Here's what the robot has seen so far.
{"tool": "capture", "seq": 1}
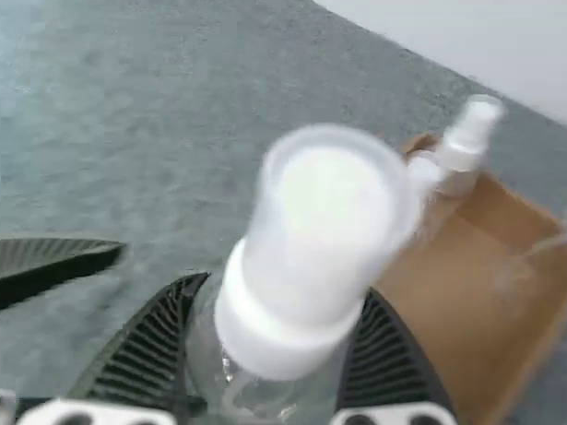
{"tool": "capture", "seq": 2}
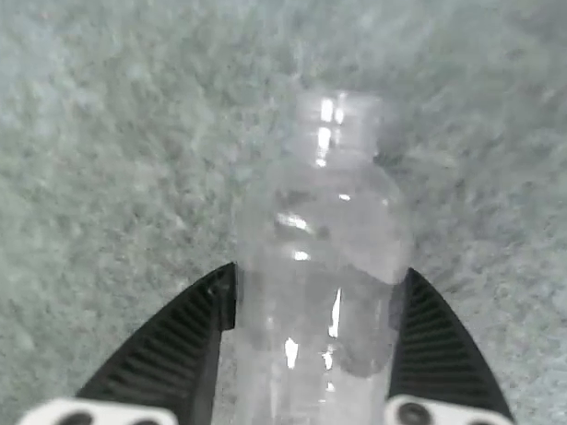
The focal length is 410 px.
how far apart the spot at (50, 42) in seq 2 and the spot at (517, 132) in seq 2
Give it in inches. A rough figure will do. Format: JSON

{"result_in": 5}

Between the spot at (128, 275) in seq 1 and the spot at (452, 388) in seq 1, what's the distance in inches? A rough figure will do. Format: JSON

{"result_in": 10}

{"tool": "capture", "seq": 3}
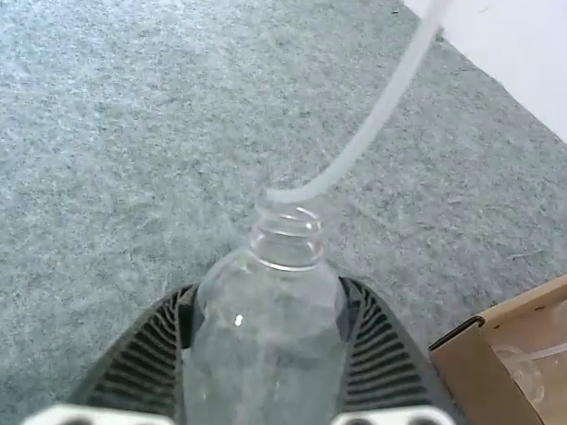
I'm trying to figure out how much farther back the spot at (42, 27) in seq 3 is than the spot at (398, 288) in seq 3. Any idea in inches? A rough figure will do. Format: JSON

{"result_in": 3}

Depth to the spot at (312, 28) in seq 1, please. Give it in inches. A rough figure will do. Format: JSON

{"result_in": 19}

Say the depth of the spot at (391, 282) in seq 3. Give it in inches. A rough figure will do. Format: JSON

{"result_in": 10}

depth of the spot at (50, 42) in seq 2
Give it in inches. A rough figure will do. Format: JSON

{"result_in": 4}

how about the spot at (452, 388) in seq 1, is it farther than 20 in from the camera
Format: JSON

{"result": false}

